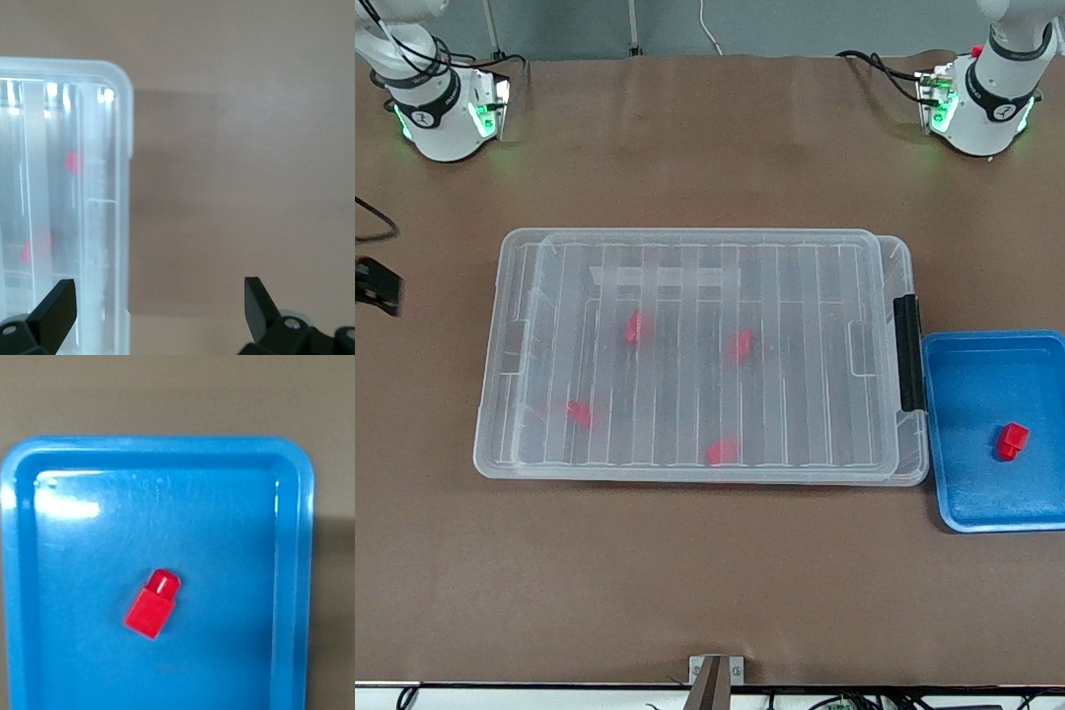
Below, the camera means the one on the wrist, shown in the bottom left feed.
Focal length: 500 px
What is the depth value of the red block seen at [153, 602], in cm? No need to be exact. 43 centimetres
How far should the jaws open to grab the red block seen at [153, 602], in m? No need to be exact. 0.03 metres
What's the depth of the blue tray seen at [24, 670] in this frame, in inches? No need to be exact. 18 inches
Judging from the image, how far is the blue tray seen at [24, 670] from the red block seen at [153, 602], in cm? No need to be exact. 13 centimetres
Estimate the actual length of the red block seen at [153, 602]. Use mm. 60 millimetres
